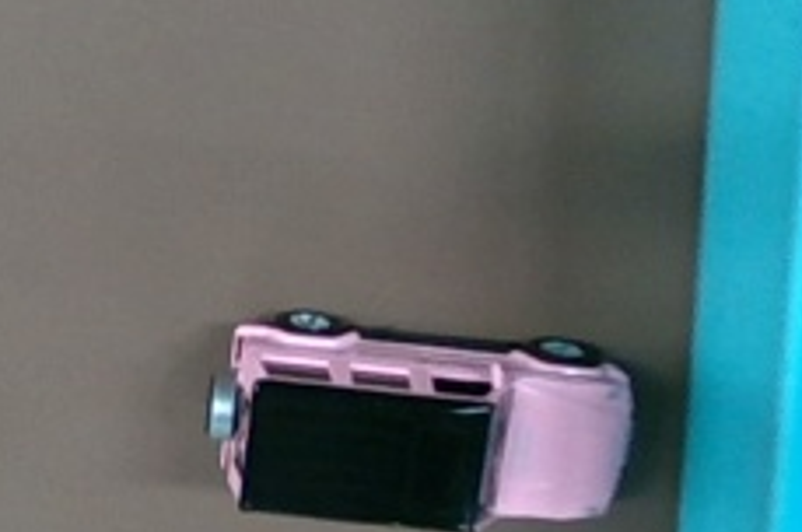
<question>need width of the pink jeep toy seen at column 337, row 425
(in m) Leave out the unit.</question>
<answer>0.059</answer>
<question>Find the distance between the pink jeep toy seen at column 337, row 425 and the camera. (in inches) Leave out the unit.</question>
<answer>15.8</answer>
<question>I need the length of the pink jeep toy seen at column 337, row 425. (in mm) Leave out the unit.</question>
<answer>129</answer>
